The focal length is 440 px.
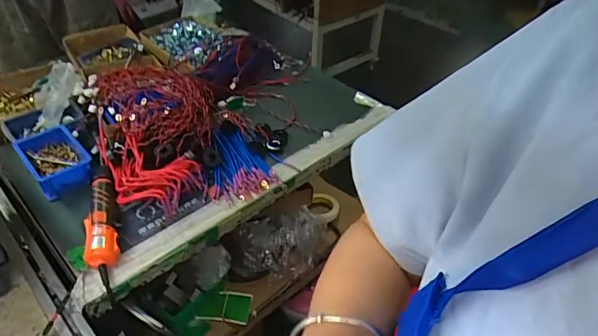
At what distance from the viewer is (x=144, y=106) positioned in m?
0.891

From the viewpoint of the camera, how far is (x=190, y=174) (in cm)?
83.4

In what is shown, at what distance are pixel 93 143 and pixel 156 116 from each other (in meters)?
0.159

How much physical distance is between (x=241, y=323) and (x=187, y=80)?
0.592m

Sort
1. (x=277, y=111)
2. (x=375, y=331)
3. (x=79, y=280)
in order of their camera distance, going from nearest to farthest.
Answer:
1. (x=375, y=331)
2. (x=79, y=280)
3. (x=277, y=111)

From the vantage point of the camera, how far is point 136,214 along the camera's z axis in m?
0.797

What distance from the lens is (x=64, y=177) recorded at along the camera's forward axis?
32.46 inches

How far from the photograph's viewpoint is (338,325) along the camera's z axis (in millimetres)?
275

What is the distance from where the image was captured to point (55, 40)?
1.577 metres

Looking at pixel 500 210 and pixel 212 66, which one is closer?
pixel 500 210

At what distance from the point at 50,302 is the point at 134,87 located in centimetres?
46.7

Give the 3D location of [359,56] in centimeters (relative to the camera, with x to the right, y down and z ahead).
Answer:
(35.5, -65.6, 261.3)

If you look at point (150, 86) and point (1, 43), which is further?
point (1, 43)

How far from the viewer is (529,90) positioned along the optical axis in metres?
0.202

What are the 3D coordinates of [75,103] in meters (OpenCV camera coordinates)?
(-0.490, -0.142, 0.972)

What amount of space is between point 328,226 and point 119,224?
2.089 ft

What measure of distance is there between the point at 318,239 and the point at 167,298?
16.63 inches

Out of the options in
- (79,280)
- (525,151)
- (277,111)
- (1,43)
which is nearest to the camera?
(525,151)

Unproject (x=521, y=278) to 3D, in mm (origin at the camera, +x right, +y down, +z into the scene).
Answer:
(94, 46, 187)

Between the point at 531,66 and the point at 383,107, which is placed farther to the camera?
the point at 383,107

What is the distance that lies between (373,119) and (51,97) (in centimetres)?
71.6

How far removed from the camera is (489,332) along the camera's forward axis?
0.665ft

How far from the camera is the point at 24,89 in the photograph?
3.585 feet
